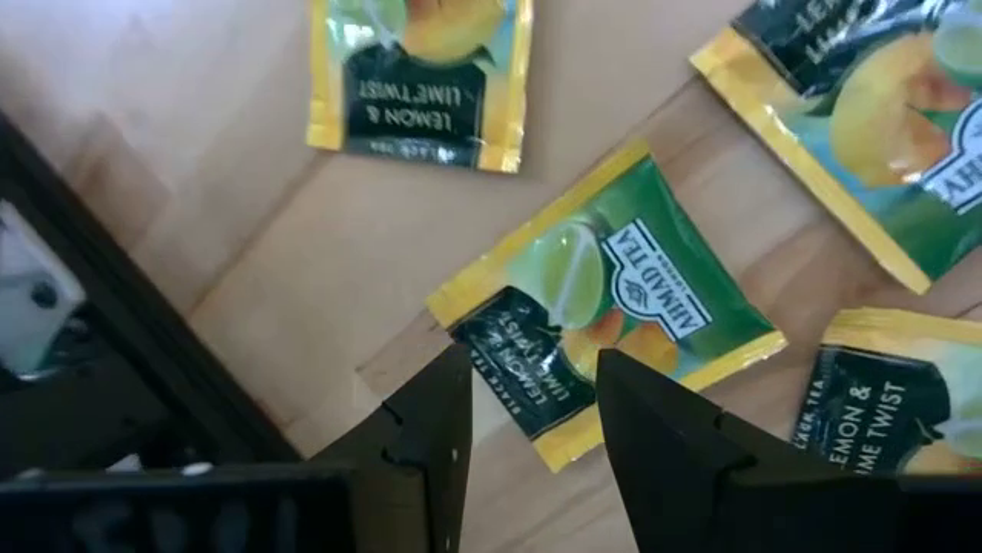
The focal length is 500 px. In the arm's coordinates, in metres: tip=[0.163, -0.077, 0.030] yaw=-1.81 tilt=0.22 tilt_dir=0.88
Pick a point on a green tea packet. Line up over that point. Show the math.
Green tea packet: at (892, 406)
Going straight down, the gripper lands at: (557, 309)
Gap right in the picture ~ 0.091 m
Gap up in the picture ~ -0.021 m
Picture right, in the arm's axes = (cos(yaw), sin(yaw)) = (cos(-1.81), sin(-1.81)) = (-0.237, -0.972)
Picture up, in the arm's axes = (-sin(yaw), cos(yaw)) = (0.972, -0.237)
Move = gap right * picture right + gap up * picture up = 0.091 * (-0.237, -0.972) + (-0.021) * (0.972, -0.237) = (-0.042, -0.083) m
New position = tip + move = (0.163, -0.077) + (-0.042, -0.083) = (0.121, -0.160) m
Length of the move = sqrt((-0.042)**2 + (-0.083)**2) = 0.093 m
Already lined up (within 0.02 m)? 0.093 >= 0.02, so no
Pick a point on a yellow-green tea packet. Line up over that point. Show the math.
Yellow-green tea packet: at (847, 76)
Going straight down, the gripper lands at: (557, 309)
Gap right in the picture ~ 0.067 m
Gap up in the picture ~ 0.063 m
Picture right, in the arm's axes = (cos(yaw), sin(yaw)) = (cos(-1.81), sin(-1.81)) = (-0.237, -0.972)
Picture up, in the arm's axes = (-sin(yaw), cos(yaw)) = (0.972, -0.237)
Move = gap right * picture right + gap up * picture up = 0.067 * (-0.237, -0.972) + 0.063 * (0.972, -0.237) = (0.045, -0.080) m
New position = tip + move = (0.163, -0.077) + (0.045, -0.080) = (0.208, -0.157) m
Length of the move = sqrt(0.045**2 + (-0.080)**2) = 0.092 m
Already lined up (within 0.02 m)? 0.092 >= 0.02, so no
